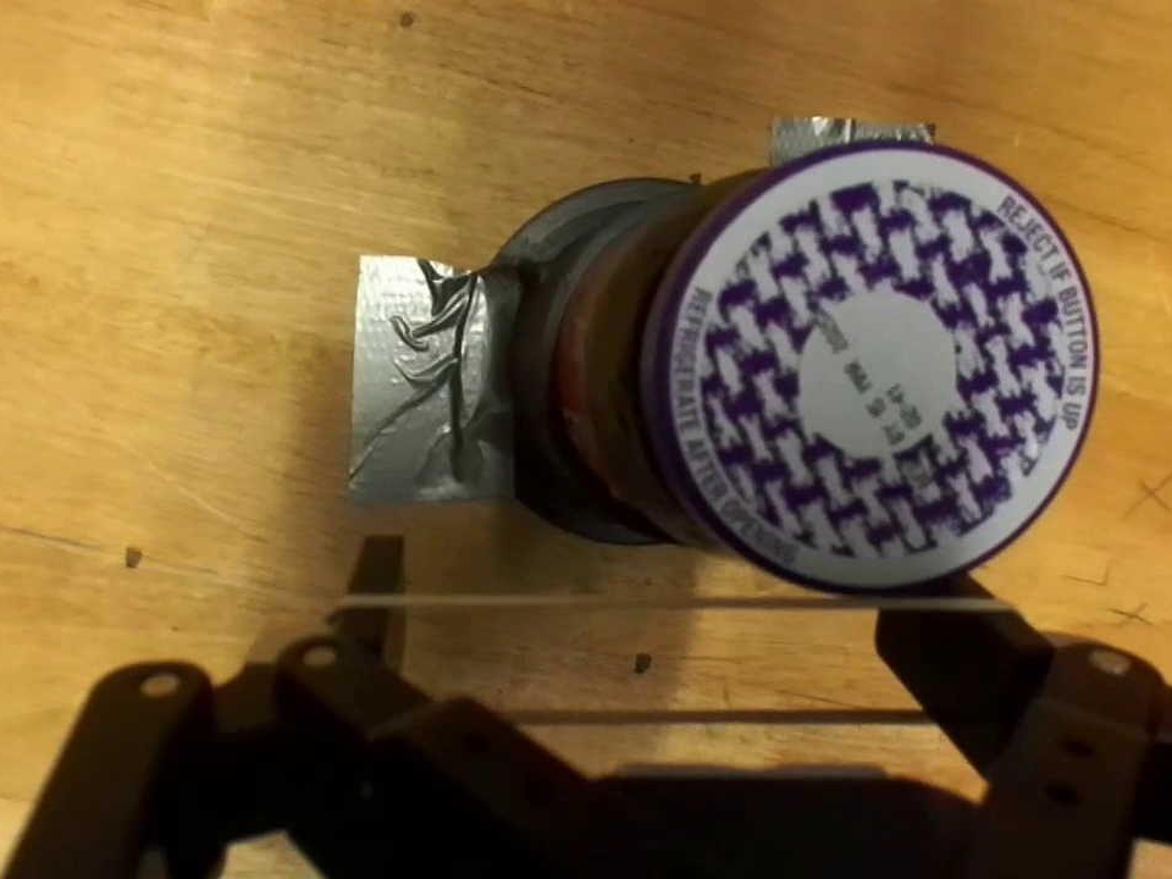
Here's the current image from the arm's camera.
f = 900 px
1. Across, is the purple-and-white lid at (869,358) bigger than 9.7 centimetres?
no
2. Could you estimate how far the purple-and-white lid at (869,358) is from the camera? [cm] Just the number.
12.3
